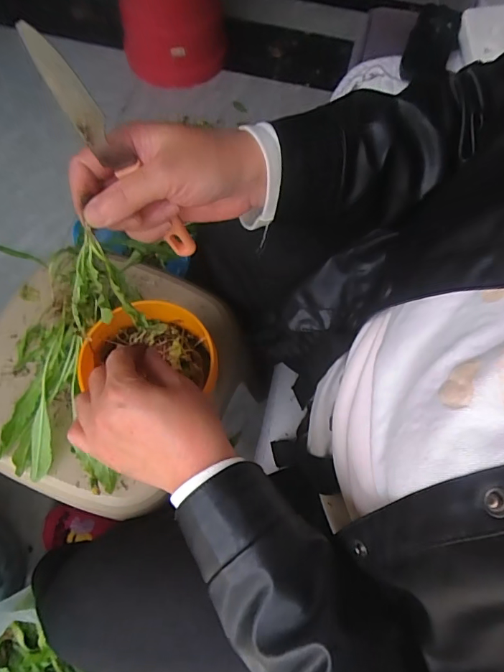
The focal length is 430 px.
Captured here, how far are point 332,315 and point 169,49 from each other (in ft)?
3.361

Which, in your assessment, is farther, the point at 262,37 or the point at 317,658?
the point at 262,37

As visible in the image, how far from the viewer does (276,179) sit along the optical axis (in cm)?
29.7

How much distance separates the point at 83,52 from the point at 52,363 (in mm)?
1011

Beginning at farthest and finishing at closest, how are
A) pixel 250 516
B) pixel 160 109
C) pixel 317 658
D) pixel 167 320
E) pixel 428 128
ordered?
pixel 160 109, pixel 167 320, pixel 428 128, pixel 250 516, pixel 317 658

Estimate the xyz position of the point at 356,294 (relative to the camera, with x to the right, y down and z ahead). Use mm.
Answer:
(101, -41, 419)

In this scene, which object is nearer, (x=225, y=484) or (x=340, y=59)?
(x=225, y=484)

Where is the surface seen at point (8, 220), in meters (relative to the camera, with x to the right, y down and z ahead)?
(-0.571, -0.270, 1.015)

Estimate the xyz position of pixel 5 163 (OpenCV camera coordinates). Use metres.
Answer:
(-0.625, -0.438, 1.099)

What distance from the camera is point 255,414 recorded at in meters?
0.933

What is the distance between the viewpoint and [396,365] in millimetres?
259

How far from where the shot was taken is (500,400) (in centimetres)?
18.2

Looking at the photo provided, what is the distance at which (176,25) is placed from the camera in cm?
104.2

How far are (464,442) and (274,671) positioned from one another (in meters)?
0.164

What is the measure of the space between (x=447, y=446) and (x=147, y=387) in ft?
0.618

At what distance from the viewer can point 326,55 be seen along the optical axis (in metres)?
1.284

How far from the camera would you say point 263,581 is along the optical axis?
0.246 metres

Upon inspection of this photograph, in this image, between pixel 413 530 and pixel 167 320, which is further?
pixel 167 320

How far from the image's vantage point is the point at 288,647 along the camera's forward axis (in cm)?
23.4

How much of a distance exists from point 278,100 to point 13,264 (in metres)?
0.820

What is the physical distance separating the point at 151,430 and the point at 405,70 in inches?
20.37

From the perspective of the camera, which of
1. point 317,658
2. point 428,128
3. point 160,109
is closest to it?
point 317,658

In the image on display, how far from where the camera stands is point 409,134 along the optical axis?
30.6 cm
